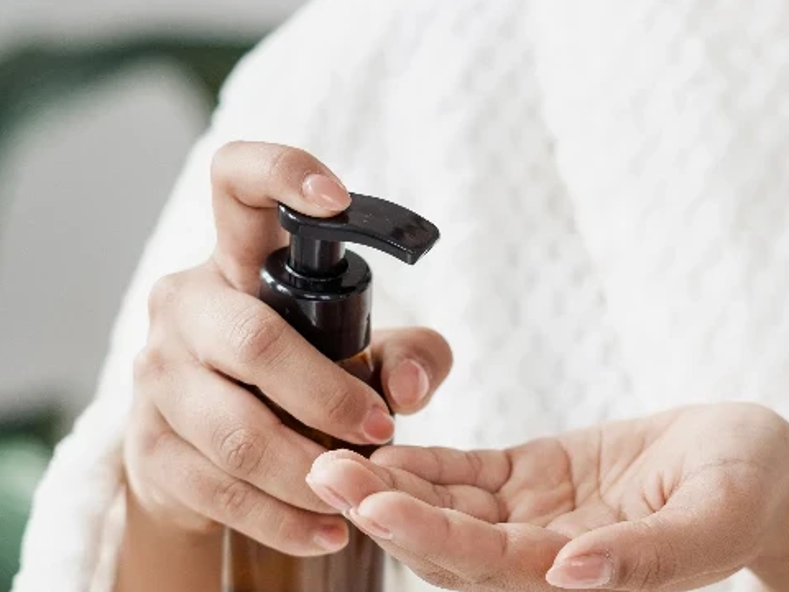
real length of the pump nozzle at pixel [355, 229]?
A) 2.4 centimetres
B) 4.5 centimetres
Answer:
B
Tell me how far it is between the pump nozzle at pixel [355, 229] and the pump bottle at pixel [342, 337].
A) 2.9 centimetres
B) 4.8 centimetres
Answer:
B
